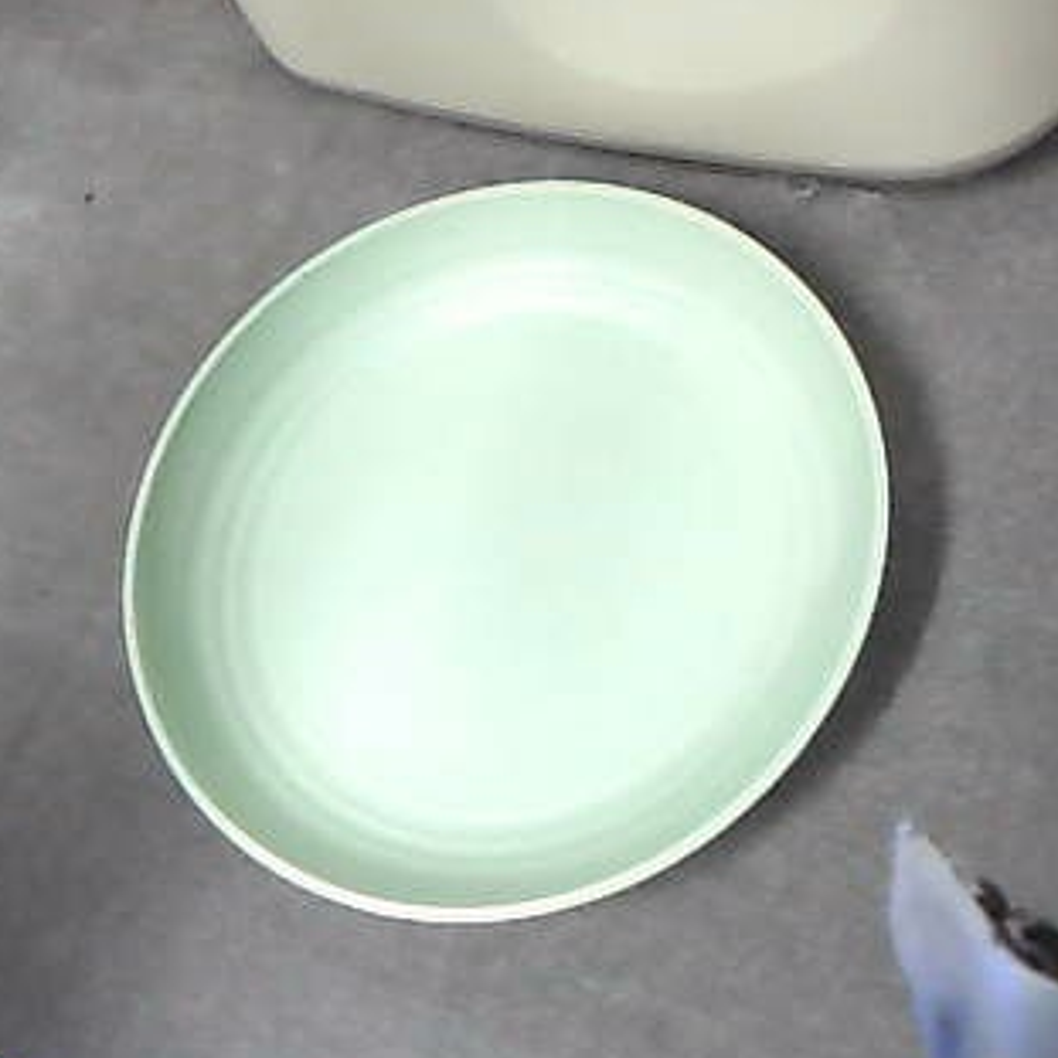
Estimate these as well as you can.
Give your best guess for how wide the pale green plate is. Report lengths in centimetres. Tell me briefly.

Maybe 19.4 cm.

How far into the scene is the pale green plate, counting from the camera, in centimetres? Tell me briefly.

Close to 40.2 cm.

